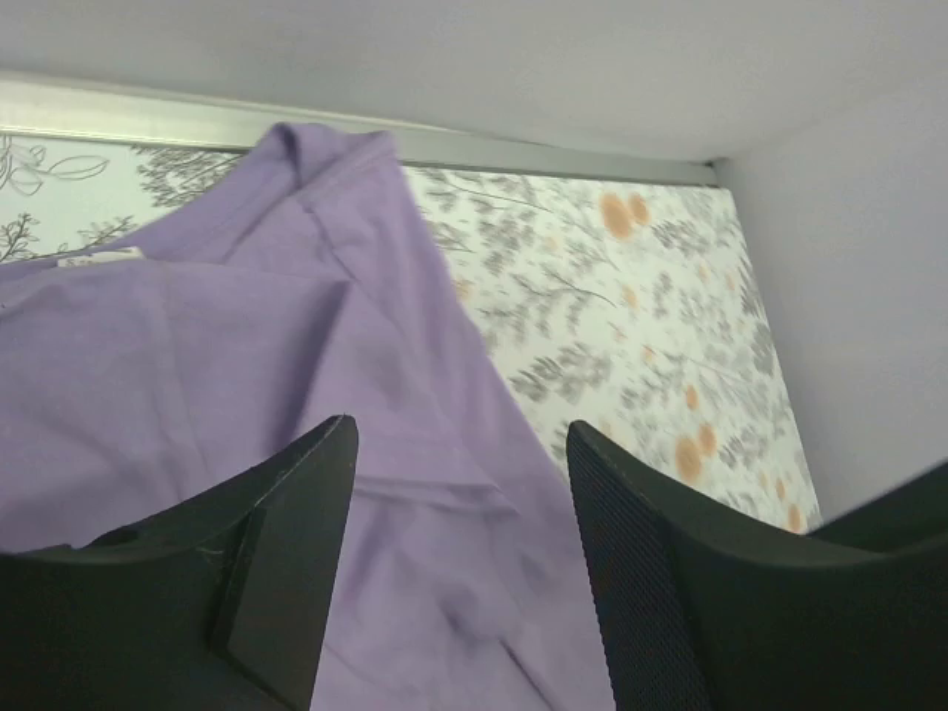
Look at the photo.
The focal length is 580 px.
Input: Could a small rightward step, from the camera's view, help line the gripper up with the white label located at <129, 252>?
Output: no
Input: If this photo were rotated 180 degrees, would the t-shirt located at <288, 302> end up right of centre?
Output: yes
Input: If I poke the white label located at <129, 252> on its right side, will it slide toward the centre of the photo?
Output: no
